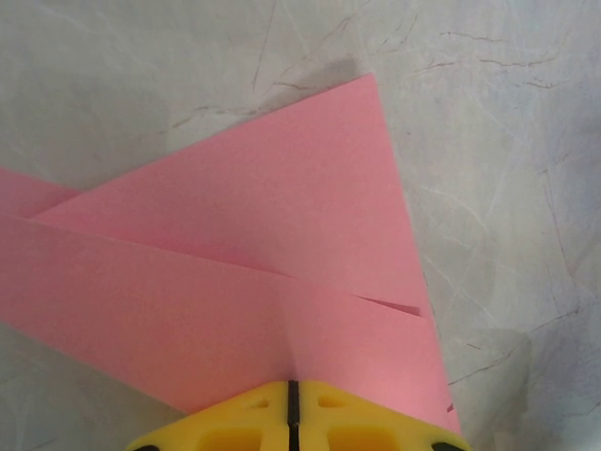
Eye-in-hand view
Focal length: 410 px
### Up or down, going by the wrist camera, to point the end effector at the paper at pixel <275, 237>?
up

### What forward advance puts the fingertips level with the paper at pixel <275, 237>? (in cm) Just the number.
0.7

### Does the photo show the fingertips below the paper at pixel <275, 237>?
yes

